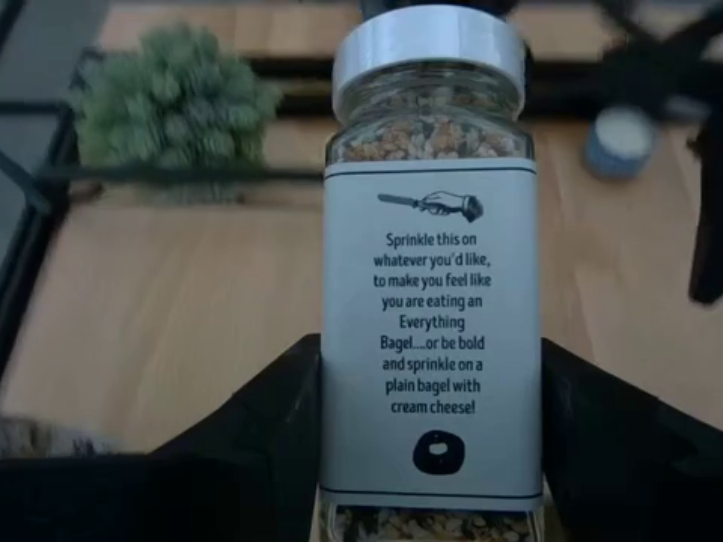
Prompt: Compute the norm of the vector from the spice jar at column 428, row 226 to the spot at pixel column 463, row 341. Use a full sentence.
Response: The spice jar at column 428, row 226 and the spot at pixel column 463, row 341 sit about 0.9 inches from each other.

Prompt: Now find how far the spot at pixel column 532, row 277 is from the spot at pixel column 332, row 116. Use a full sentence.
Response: From the spot at pixel column 332, row 116 to the spot at pixel column 532, row 277 it is 18.0 inches.

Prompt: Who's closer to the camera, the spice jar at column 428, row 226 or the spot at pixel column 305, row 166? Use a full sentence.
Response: Comparing the spice jar at column 428, row 226 and the spot at pixel column 305, row 166, the smaller distance from the camera belongs to the spice jar at column 428, row 226.

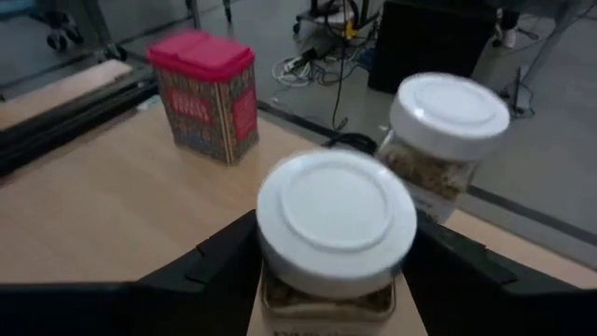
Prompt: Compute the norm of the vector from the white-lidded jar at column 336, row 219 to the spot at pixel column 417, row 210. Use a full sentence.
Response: The white-lidded jar at column 336, row 219 and the spot at pixel column 417, row 210 sit about 2.9 inches from each other.

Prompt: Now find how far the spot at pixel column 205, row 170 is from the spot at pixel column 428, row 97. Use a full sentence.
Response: From the spot at pixel column 428, row 97 to the spot at pixel column 205, row 170 it is 6.8 inches.

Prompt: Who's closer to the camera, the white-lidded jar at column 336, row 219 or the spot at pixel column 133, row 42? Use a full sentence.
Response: Comparing the white-lidded jar at column 336, row 219 and the spot at pixel column 133, row 42, the smaller distance from the camera belongs to the white-lidded jar at column 336, row 219.

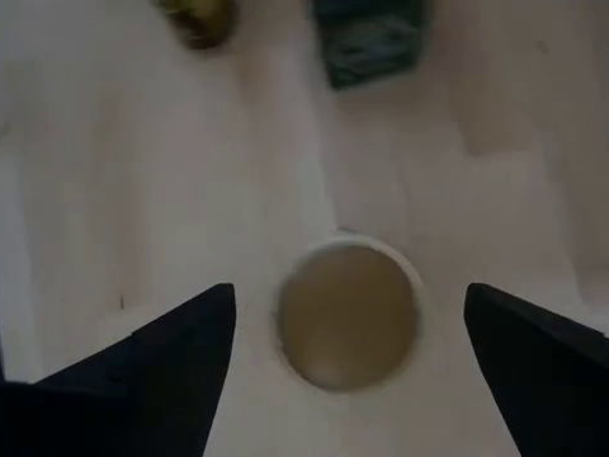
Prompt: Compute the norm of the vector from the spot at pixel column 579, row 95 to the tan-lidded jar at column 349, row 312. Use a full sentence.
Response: The spot at pixel column 579, row 95 and the tan-lidded jar at column 349, row 312 sit about 8.3 inches from each other.

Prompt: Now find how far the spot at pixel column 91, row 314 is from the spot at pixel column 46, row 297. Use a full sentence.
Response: From the spot at pixel column 46, row 297 to the spot at pixel column 91, row 314 it is 1.5 inches.

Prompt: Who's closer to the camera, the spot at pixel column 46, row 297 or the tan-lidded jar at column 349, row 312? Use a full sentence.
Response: Comparing the spot at pixel column 46, row 297 and the tan-lidded jar at column 349, row 312, the smaller distance from the camera belongs to the tan-lidded jar at column 349, row 312.

